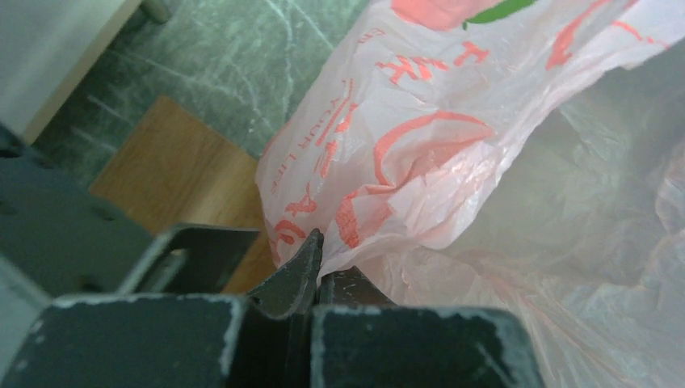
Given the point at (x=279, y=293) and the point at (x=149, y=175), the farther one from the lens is the point at (x=149, y=175).
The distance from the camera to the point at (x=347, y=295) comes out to 80 mm.
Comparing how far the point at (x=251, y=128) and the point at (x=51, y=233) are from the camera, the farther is the point at (x=251, y=128).
